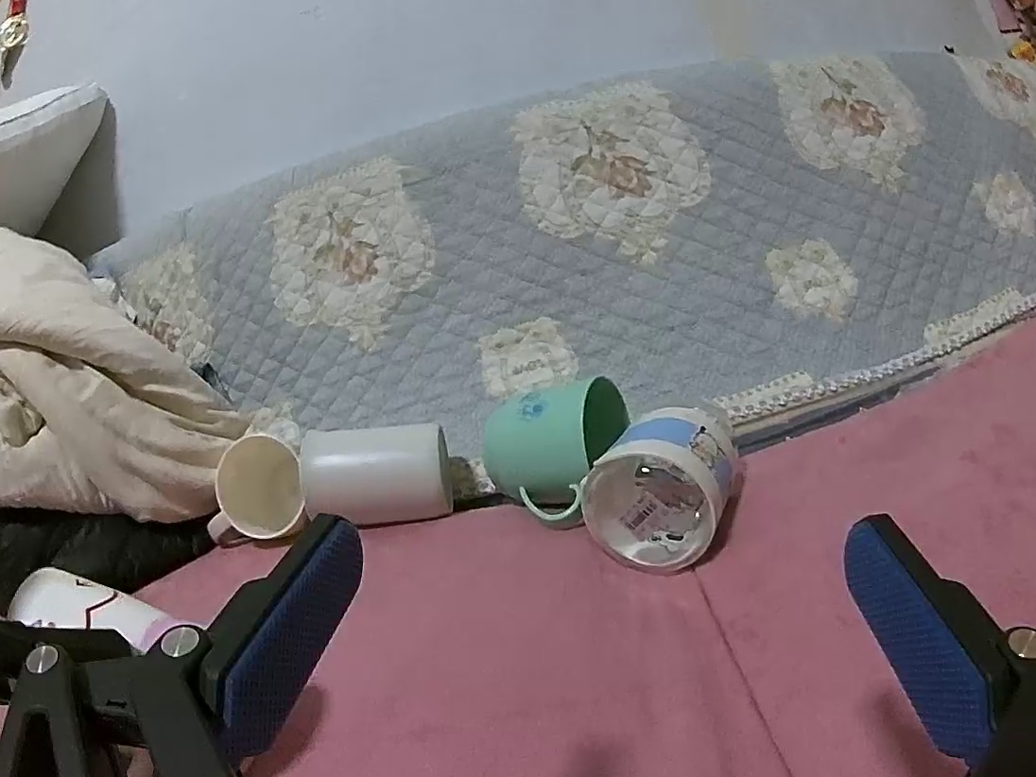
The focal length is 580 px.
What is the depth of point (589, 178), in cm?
56.5
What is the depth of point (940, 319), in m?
0.52
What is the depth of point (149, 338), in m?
0.40
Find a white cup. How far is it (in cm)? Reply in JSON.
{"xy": [366, 477], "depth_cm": 39.1}
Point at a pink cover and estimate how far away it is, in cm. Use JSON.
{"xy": [534, 737], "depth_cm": 19.0}
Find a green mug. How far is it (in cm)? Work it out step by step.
Position in the image: (544, 439)
Endpoints: (516, 499), (580, 380)
Span in pixels = √((580 - 516)² + (499 - 380)²) = 135 px
Real span ≈ 9.5 cm
Distance = focal length × real span / span in pixels = 580 × 9.5 / 135 = 40.8 cm
